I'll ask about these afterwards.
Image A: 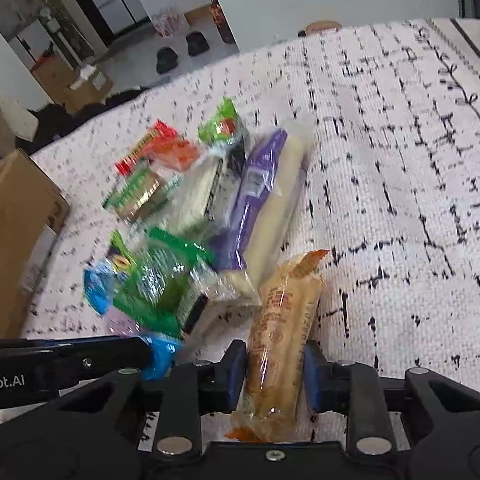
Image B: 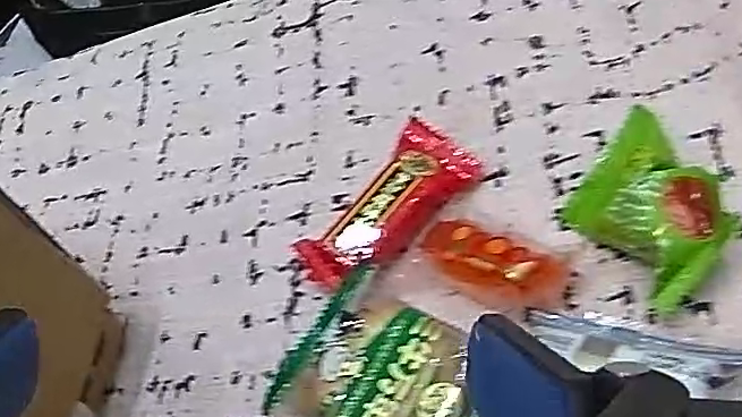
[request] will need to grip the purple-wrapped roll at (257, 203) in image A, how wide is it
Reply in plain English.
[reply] I'd say 35 millimeters.
